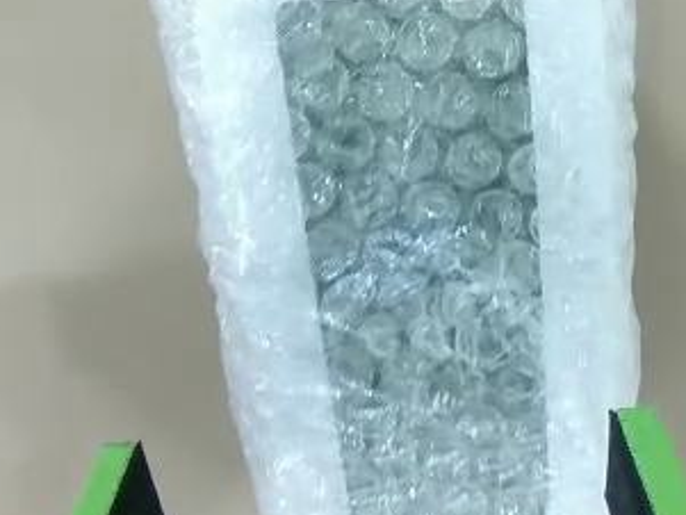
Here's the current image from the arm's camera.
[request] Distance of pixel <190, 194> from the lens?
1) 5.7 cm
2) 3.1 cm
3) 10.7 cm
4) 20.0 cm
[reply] 4
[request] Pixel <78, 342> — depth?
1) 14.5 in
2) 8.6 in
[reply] 2
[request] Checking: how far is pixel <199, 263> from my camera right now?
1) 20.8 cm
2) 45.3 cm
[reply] 1
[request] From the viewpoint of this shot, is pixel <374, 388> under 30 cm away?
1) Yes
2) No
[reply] 1
